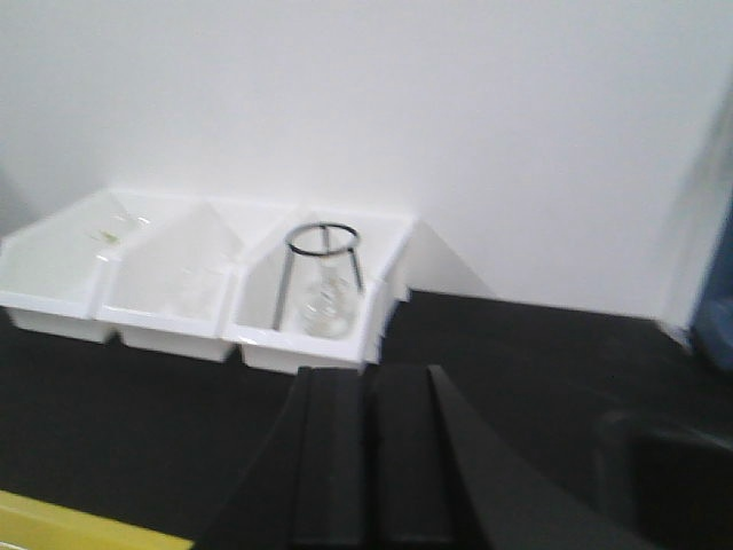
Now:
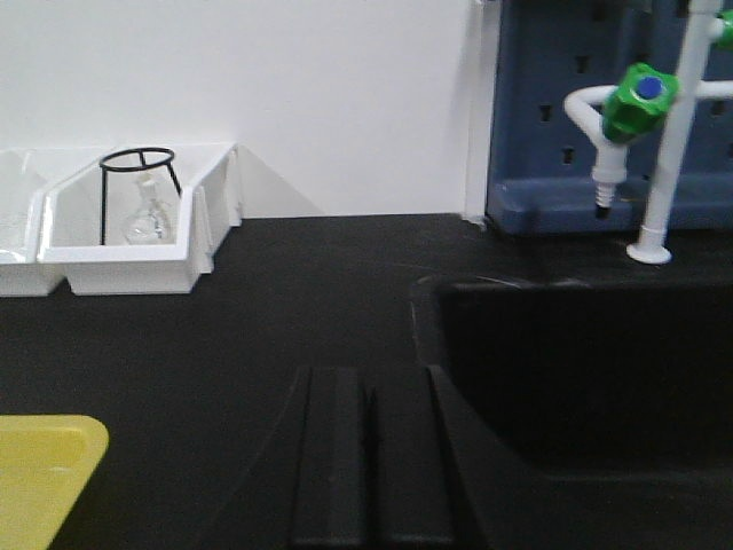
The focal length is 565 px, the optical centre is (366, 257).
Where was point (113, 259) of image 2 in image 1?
[290, 349]
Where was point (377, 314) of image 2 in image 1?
[560, 462]
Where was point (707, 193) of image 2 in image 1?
out of view
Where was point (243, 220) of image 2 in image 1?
[411, 293]
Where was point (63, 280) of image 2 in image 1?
[237, 348]
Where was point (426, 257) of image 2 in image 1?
[618, 384]
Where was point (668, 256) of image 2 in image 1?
out of view
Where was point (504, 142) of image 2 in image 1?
[731, 256]
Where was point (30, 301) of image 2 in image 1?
[205, 366]
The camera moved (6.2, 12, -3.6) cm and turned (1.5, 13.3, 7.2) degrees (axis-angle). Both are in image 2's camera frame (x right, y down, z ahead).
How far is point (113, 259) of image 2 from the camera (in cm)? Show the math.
In image 1: (290, 349)
Lens distortion: small
Corrected for the turn = (290, 349) rotated by (-1.5, -13.3, -7.2) degrees = (163, 388)
Parallax in y = 388 - 259 = 129 px
Pixels from centre = 388 - 257 = 131 px
Depth = (focal length · move down - pixels from centre · move ahead) / parallax = (565 · 12 - 131 · (-3.6)) / 129 = (6780 - (-471.6)) / 129 = 7251.6 / 129 = 56.2 cm
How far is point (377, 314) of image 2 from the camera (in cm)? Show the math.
In image 1: (560, 462)
Lens distortion: small
Corrected for the turn = (560, 462) rotated by (-1.5, -13.3, -7.2) degrees = (447, 450)
Parallax in y = 450 - 314 = 136 px
Pixels from centre = 450 - 257 = 193 px
Depth = (focal length · move down - pixels from centre · move ahead) / parallax = (565 · 12 - 193 · (-3.6)) / 136 = (6780 - (-694.8)) / 136 = 7474.8 / 136 = 55.0 cm
